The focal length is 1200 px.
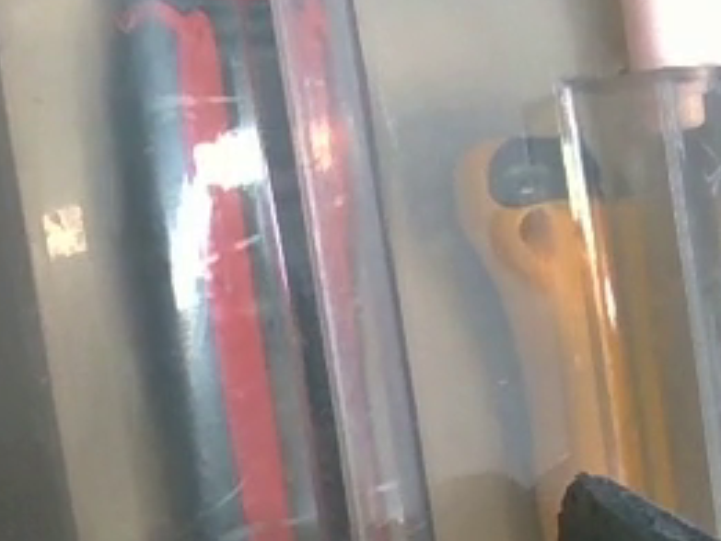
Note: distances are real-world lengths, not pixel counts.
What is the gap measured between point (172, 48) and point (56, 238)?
0.077 ft

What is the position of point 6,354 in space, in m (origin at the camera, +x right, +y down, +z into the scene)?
(-0.039, 0.009, 0.128)

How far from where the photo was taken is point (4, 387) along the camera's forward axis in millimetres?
128

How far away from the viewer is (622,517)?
0.419 feet

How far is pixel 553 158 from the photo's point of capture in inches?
6.58

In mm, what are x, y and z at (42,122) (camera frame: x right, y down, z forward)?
(-34, -16, 125)

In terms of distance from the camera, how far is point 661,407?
16.8 cm

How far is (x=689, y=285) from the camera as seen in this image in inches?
6.61

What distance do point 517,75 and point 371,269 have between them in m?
0.043

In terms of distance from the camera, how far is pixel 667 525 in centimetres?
12.4

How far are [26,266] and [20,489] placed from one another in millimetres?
25

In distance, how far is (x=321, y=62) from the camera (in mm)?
137

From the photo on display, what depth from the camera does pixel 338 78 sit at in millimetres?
139

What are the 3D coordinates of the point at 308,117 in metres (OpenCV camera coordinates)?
(-0.006, -0.017, 0.134)

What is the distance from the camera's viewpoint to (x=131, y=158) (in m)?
0.125
